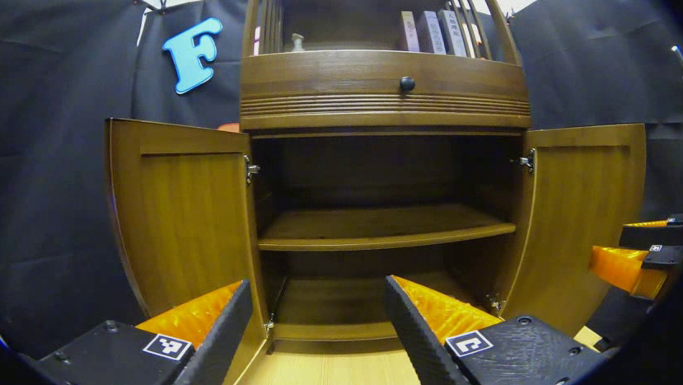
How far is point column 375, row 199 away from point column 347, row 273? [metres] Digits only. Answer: 0.287
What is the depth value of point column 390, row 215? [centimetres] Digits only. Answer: 61.2
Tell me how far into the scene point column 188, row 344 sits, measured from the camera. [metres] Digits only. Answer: 0.069
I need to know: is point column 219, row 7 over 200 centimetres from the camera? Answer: Nope.
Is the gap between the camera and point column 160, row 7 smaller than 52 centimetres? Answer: Nope.
